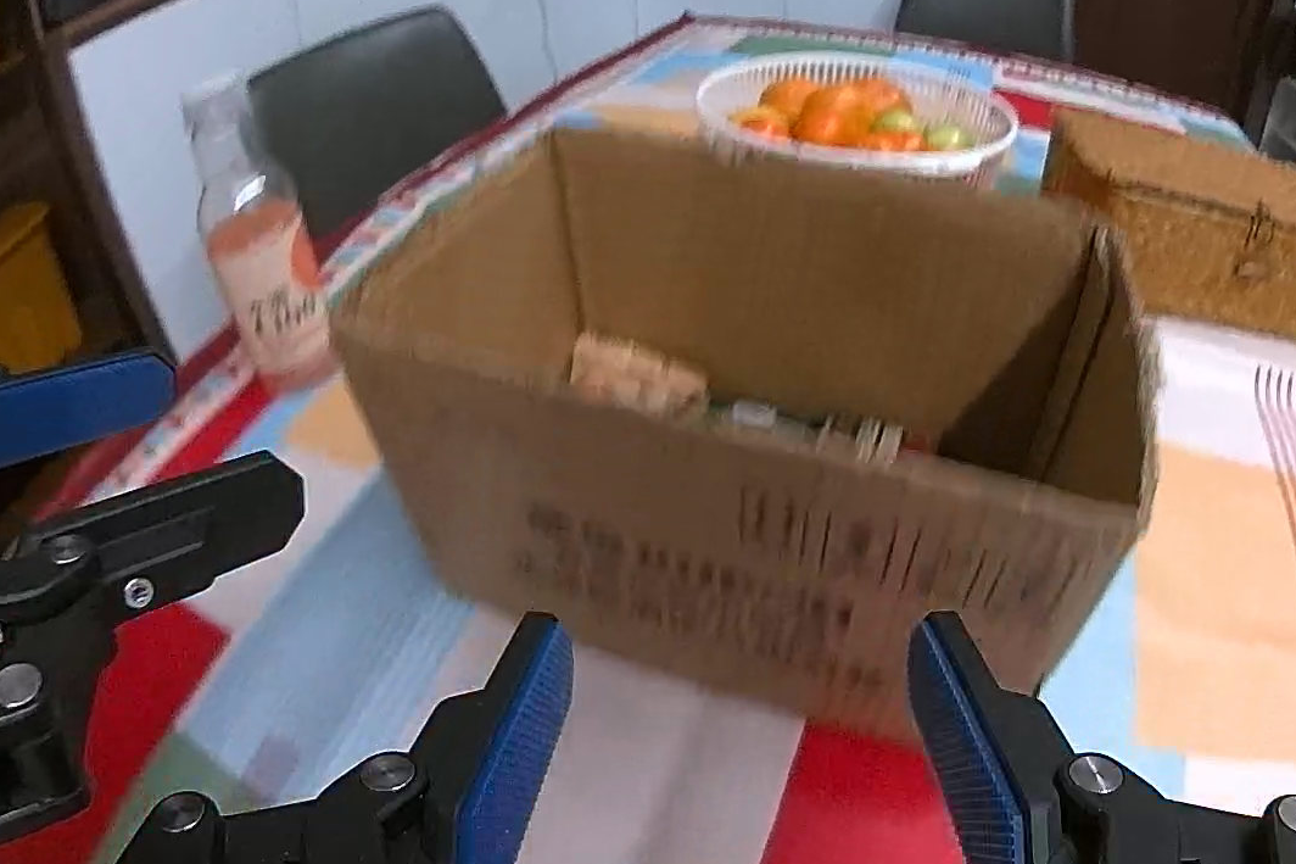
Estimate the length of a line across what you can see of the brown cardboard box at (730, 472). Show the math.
True size ~ 19.5 cm
Endpoints: (698, 679), (780, 164)
Size in pixels = sqrt((780 - 698)**2 + (679 - 164)**2) = 521 px
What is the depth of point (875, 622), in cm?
19.9
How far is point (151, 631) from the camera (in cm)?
27.5
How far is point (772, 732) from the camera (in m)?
0.264
